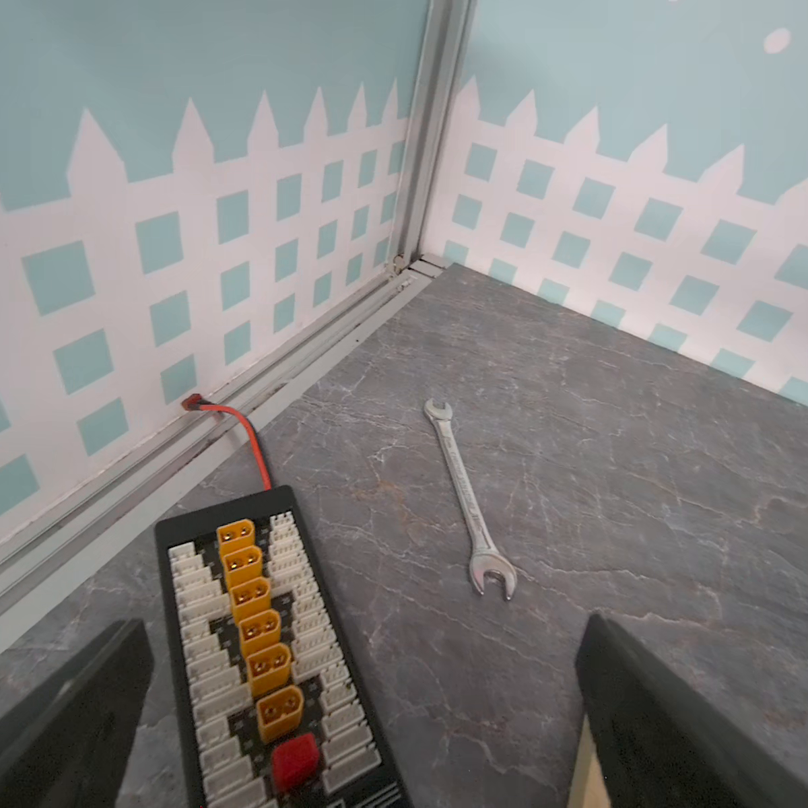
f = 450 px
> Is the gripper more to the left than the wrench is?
Yes.
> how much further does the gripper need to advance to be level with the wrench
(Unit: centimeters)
Close to 14.0cm.
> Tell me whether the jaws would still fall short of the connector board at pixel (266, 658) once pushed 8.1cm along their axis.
No.
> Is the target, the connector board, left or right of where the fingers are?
My answer: left.
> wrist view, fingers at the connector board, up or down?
Down, toward the connector board.
